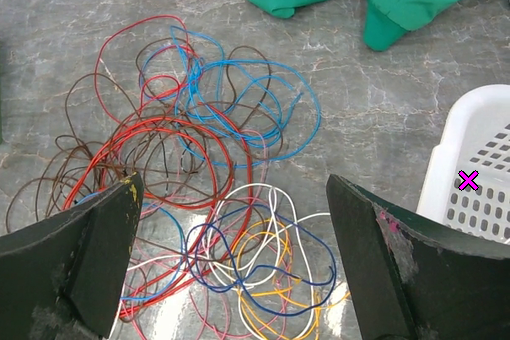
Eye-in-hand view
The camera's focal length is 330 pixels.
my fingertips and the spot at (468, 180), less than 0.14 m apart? no
